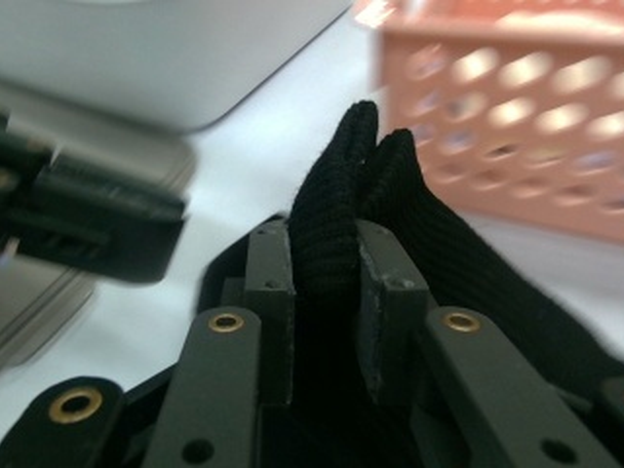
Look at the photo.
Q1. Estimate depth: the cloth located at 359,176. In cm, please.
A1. The camera sees the cloth located at 359,176 at a depth of 10.0 cm.

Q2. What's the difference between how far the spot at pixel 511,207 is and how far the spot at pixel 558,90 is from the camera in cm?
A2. The camera's distance to the spot at pixel 511,207 is greater than its distance to the spot at pixel 558,90 by 4.2 cm.

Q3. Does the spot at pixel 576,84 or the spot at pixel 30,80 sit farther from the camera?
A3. Of the spot at pixel 576,84 and the spot at pixel 30,80, the one farther from the camera is the spot at pixel 30,80.

